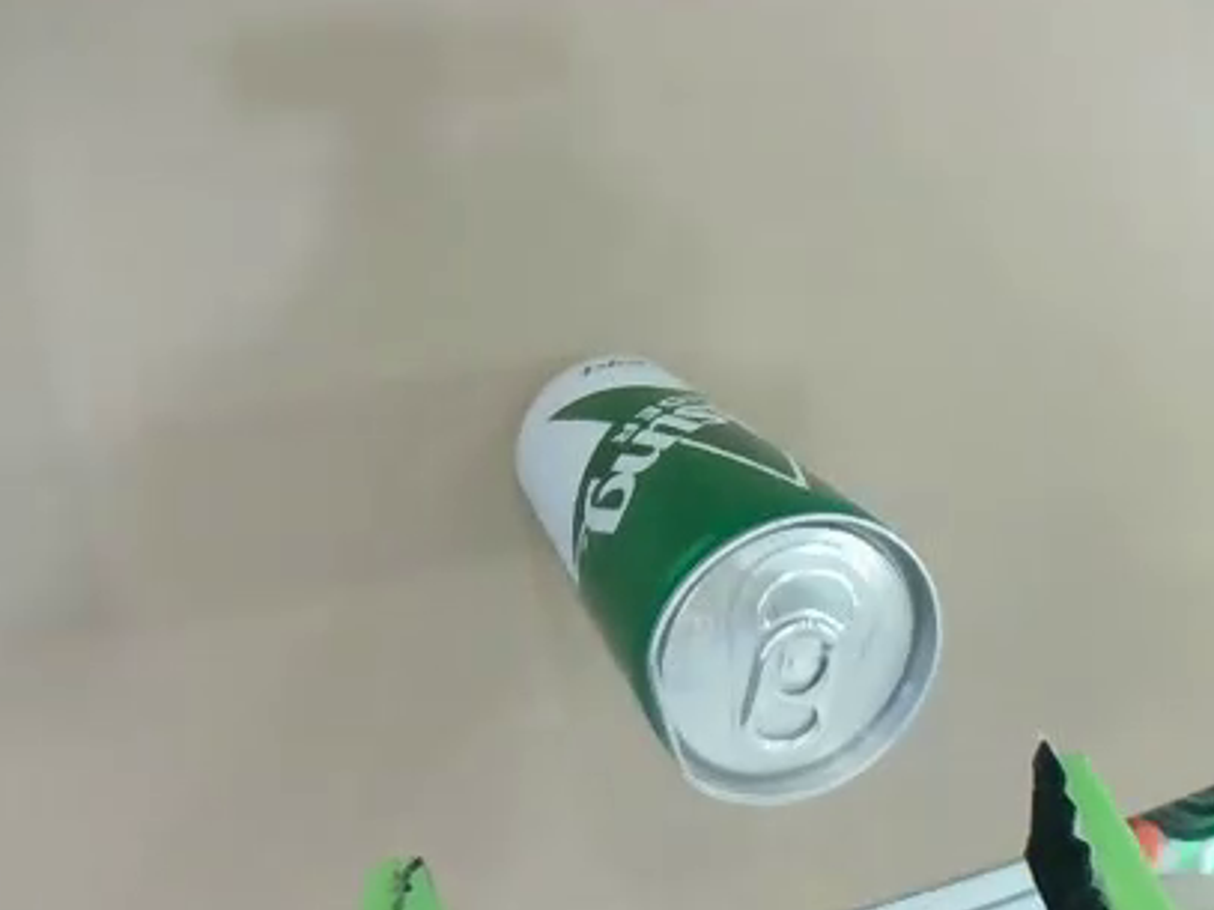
Side to side, the width of the can at pixel (x=723, y=580) is about 46mm.
Relative to the camera, the can at pixel (x=723, y=580) sits at a depth of 159mm.
